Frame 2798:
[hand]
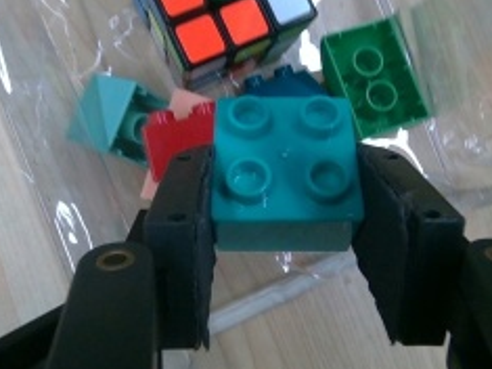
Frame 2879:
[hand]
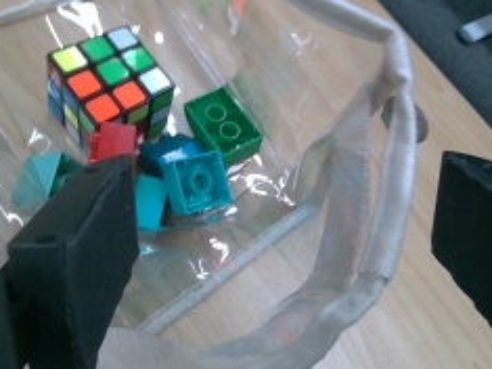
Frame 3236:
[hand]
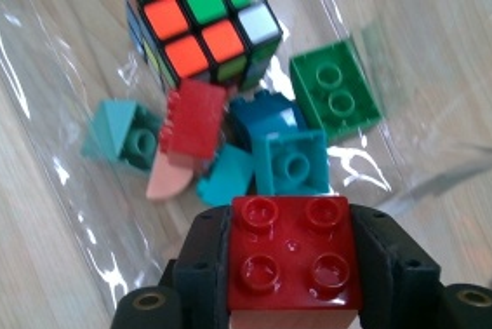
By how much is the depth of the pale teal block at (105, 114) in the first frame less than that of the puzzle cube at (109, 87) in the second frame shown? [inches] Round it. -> 3
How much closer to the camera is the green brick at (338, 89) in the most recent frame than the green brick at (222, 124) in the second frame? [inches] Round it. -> 4
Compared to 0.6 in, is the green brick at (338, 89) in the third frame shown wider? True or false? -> true
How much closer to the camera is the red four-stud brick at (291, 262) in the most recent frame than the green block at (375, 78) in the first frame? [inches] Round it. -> 4
